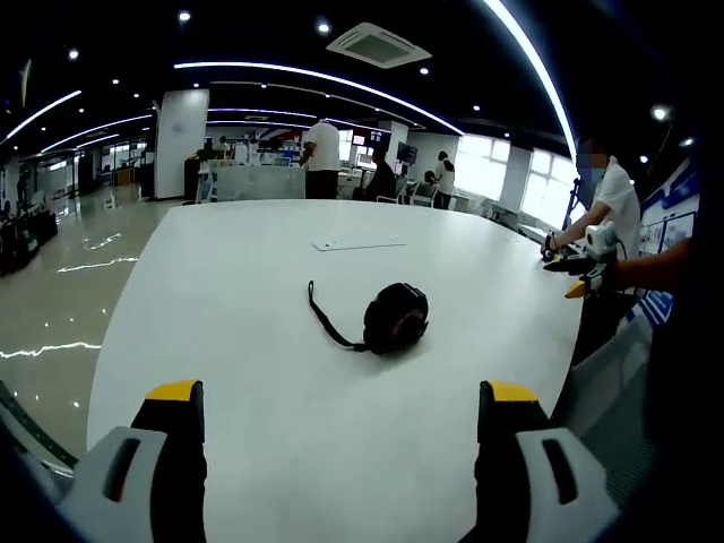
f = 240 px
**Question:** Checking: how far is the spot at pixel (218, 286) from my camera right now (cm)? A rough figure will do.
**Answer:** 38cm

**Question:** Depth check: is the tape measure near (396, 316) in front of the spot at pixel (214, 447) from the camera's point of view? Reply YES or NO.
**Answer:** NO

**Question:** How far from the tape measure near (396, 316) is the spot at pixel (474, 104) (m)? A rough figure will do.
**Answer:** 5.59m

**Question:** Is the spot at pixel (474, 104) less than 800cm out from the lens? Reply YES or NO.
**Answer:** YES

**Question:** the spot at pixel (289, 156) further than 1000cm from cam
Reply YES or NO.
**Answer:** NO

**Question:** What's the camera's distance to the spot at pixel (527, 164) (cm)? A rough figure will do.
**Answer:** 410cm

